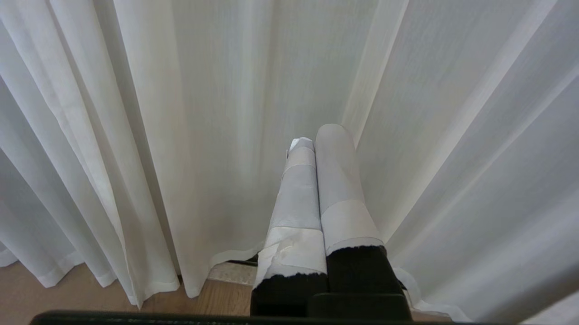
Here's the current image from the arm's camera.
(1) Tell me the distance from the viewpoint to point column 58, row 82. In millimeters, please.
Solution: Maybe 461 millimeters.
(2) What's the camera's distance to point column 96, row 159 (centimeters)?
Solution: 56.4 centimeters from the camera.
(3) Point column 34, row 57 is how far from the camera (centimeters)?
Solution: It's about 43.5 centimeters away.
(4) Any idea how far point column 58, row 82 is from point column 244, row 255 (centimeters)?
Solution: Around 73.0 centimeters, point to point.
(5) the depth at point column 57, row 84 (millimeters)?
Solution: I'd estimate 462 millimeters.
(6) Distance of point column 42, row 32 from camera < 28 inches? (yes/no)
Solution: Yes
